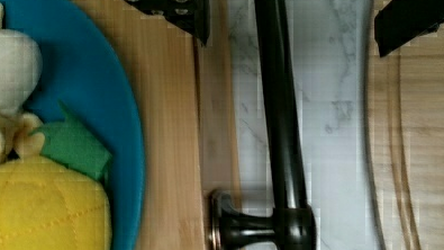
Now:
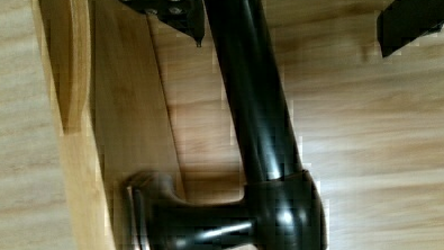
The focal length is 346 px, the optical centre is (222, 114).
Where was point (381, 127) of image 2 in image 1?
out of view
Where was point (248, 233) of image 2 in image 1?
moved
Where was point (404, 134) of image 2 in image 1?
out of view
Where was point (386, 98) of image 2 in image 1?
out of view
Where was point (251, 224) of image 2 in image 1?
moved
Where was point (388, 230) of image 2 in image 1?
out of view
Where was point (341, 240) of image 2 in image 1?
out of view
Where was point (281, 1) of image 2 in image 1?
out of view
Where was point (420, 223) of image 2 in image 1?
out of view
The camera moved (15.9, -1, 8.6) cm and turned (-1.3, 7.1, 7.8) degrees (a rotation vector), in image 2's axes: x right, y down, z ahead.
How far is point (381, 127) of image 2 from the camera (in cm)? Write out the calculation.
Match in image 1: out of view, so can't triangulate
Estimated depth ≈ 19.4 cm
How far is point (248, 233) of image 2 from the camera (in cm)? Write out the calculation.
Match in image 1: it moved, so can't triangulate
Estimated depth ≈ 11.8 cm
